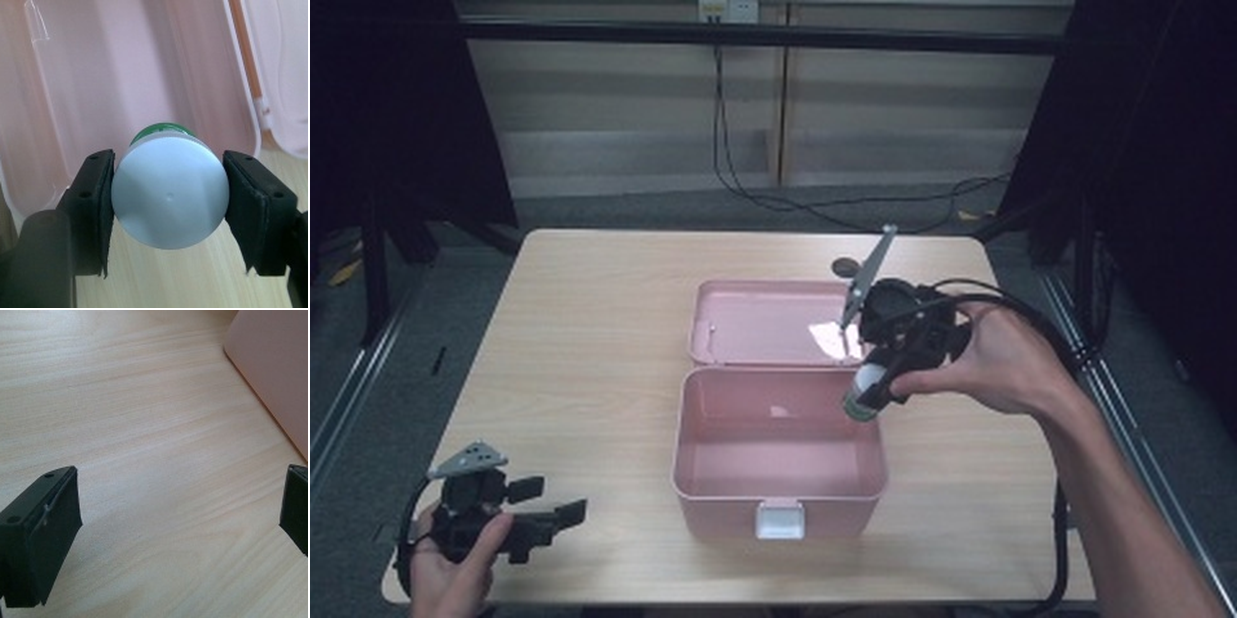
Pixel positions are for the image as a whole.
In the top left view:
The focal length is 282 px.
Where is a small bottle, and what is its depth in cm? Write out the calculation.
Location: (170, 190)
Edges: (122, 159), (219, 223)
Size in the image = √((219 − 122)² + (223 − 159)²) = 116 px
True size ≈ 3.8 cm
Distance = focal length × true size ÷ size in the image = 282 × 3.8 ÷ 116 = 9.2 cm
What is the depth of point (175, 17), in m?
0.28
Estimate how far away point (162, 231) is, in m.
0.09
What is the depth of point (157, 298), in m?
0.31
